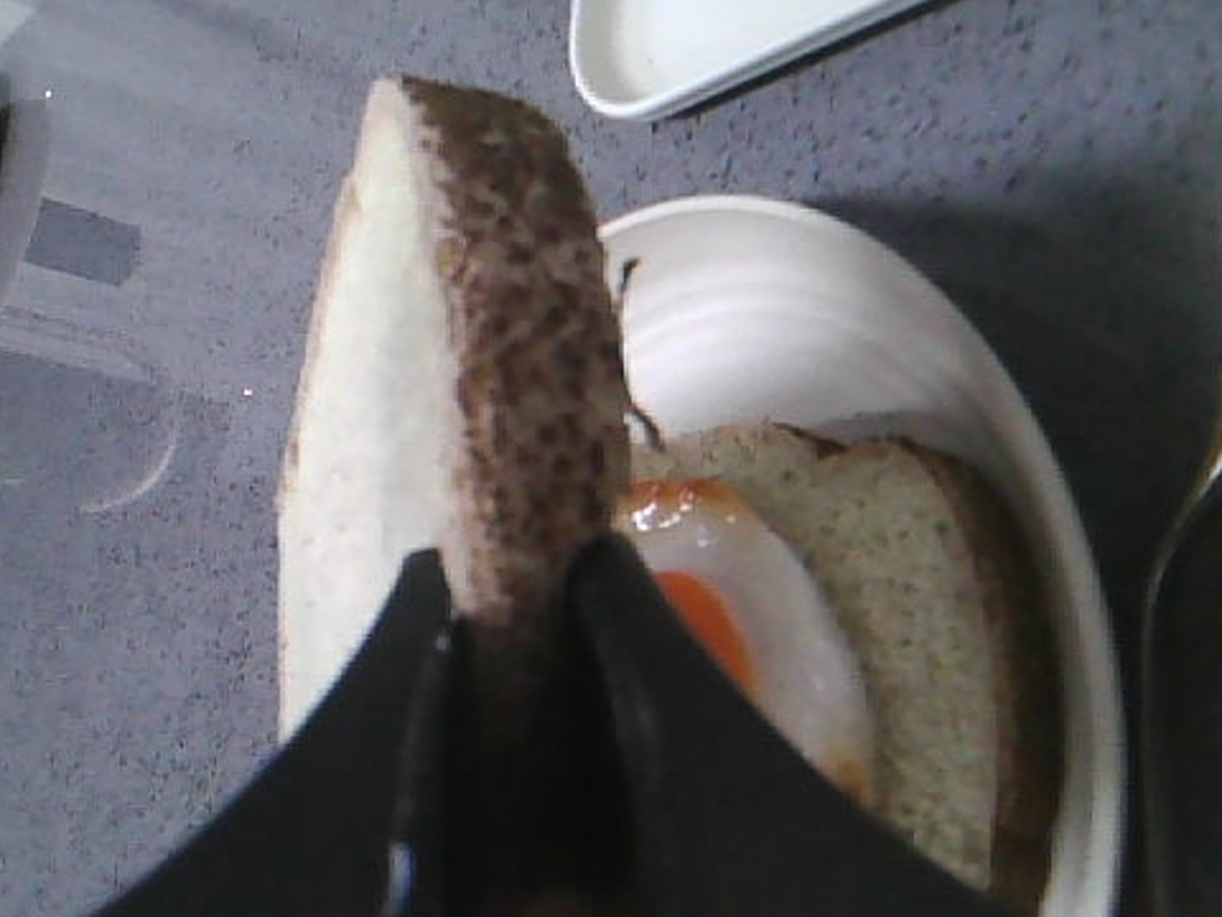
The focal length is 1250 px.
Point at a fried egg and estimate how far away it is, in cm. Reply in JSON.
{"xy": [737, 584], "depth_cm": 21.2}
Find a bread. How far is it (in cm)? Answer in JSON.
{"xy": [907, 541], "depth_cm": 19.6}
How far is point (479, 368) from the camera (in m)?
0.099
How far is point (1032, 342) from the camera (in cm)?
21.4
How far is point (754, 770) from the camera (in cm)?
7.5
